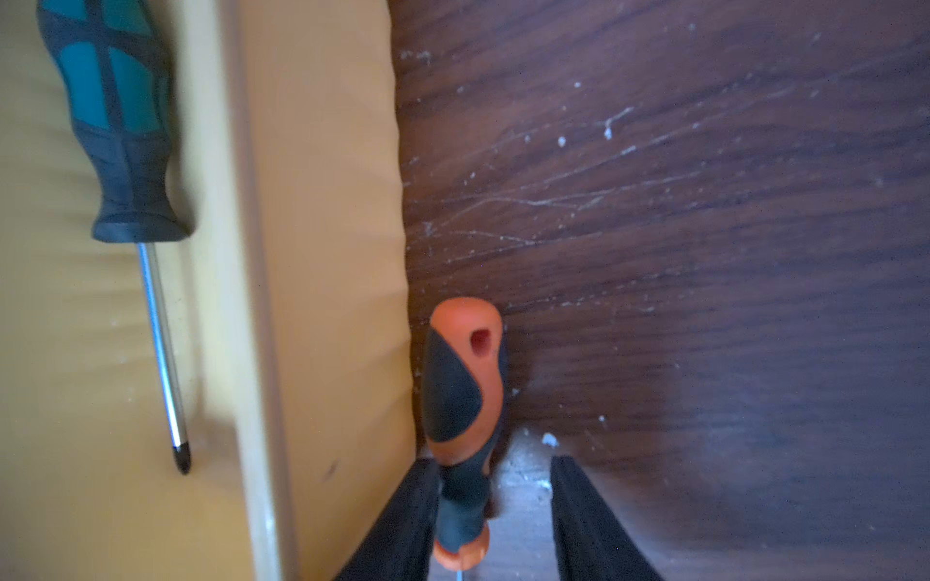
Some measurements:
<question>Reading the photo as a north-up map, which of the orange-and-black screwdriver @ <466, 356> or the green-handled screwdriver @ <108, 51> would you reach first when walking in from its southern edge? Return JSON.</question>
<answer>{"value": "the orange-and-black screwdriver"}</answer>
<question>After rotating the image 180 degrees, does the orange-and-black screwdriver @ <466, 356> appear to the left of the green-handled screwdriver @ <108, 51>? Return JSON.</question>
<answer>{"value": "yes"}</answer>
<question>Which side of the green-handled screwdriver @ <108, 51> do I nudge, right or left, so it ends up closer to the middle of the image? Return JSON.</question>
<answer>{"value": "left"}</answer>
